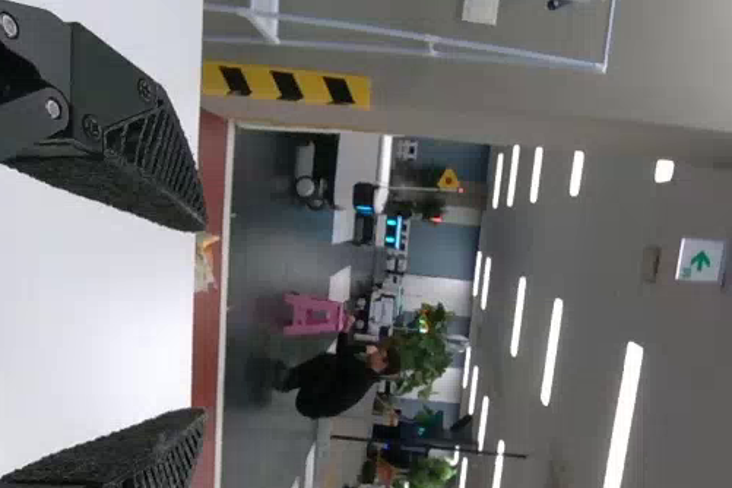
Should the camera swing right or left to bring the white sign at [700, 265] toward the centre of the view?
right
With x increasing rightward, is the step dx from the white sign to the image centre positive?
no
